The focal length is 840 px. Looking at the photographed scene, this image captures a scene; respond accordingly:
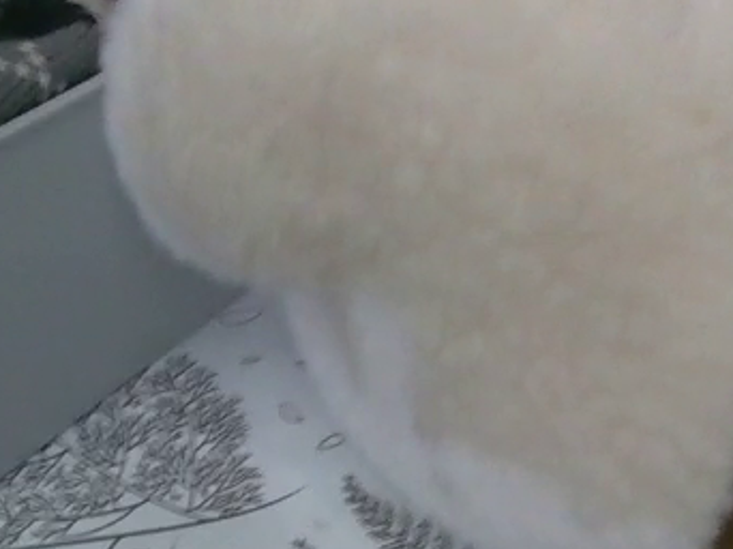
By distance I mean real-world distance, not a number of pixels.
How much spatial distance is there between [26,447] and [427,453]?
99 millimetres

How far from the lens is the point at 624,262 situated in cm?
9.8

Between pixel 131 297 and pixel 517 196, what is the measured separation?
10.7cm

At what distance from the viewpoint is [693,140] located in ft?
0.310

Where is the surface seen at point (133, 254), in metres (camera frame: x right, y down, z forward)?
(-0.048, -0.004, 0.173)

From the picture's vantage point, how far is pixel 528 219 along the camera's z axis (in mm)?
99

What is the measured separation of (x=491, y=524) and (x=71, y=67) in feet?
0.337

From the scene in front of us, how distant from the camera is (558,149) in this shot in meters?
0.096

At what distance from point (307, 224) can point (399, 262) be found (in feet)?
0.045

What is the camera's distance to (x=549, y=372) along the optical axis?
0.344ft

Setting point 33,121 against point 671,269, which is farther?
point 33,121

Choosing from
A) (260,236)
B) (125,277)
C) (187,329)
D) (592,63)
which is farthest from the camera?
(187,329)

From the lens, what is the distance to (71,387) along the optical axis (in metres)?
0.182

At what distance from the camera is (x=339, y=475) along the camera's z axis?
182 mm

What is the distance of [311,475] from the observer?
18.2 centimetres

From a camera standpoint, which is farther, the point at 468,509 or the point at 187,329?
the point at 187,329

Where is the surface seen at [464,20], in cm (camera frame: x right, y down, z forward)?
(1.1, -2.9, 9.6)

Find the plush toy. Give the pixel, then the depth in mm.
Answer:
(554, 172), 97 mm
